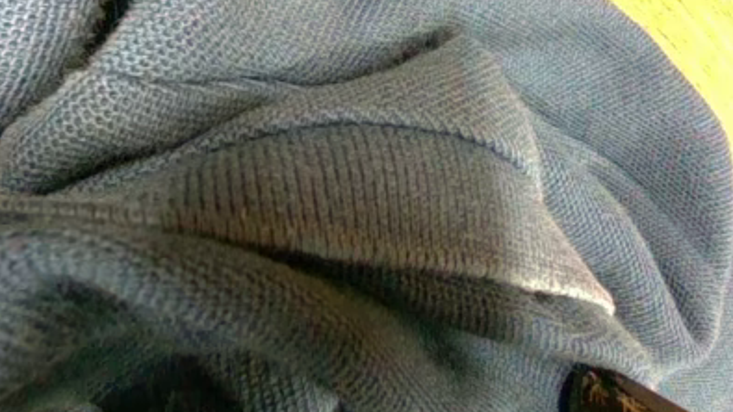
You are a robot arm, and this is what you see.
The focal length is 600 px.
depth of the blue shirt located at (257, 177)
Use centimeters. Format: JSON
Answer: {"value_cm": 7.7}
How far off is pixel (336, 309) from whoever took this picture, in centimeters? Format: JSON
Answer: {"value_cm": 7.6}
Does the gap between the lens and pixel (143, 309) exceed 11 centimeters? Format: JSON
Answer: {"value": false}
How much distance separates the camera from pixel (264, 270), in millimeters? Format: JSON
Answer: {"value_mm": 72}
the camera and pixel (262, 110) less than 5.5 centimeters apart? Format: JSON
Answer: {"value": false}
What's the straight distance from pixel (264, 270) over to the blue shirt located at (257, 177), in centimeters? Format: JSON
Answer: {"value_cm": 1.2}
